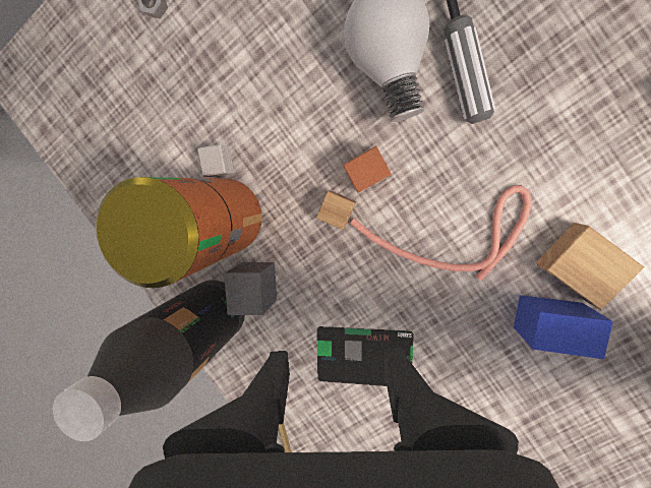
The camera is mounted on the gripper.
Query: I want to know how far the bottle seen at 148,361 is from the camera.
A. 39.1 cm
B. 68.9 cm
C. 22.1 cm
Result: C
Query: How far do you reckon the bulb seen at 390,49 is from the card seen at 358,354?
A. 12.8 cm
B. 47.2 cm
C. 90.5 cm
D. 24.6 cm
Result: D
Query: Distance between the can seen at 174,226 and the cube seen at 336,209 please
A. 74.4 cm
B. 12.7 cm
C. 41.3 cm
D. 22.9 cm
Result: B
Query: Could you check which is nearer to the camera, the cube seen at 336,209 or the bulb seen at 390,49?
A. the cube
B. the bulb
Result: B
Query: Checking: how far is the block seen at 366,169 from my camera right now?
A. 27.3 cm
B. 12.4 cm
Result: A
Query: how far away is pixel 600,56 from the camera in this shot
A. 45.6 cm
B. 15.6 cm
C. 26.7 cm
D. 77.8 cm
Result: C
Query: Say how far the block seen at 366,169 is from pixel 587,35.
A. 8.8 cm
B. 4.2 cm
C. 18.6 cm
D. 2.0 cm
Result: C
